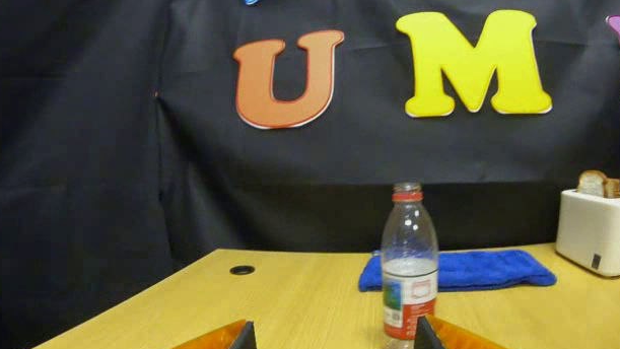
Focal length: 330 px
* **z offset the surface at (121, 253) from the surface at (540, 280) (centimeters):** 33.1
